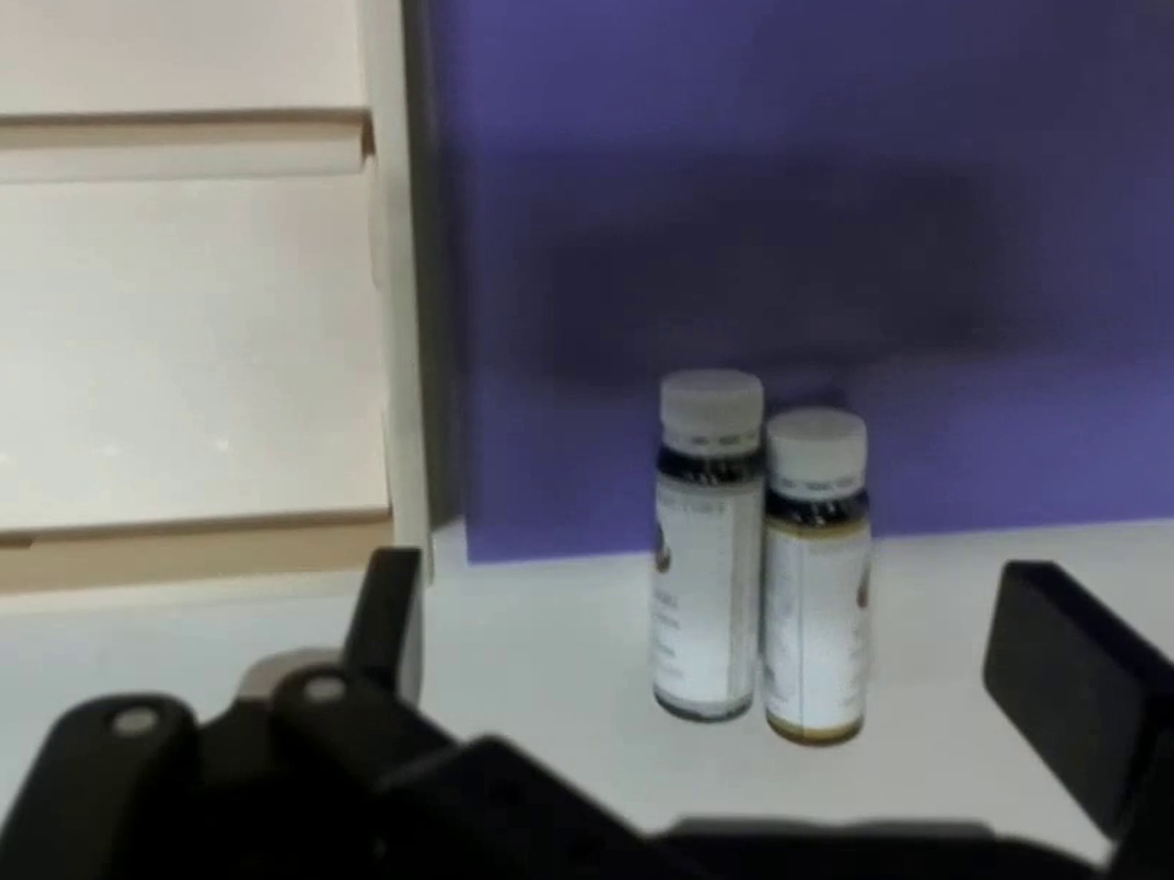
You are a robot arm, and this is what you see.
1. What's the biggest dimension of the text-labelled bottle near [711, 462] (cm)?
8.5
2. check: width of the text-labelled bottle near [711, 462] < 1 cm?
No.
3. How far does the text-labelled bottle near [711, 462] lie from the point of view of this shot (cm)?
23.5
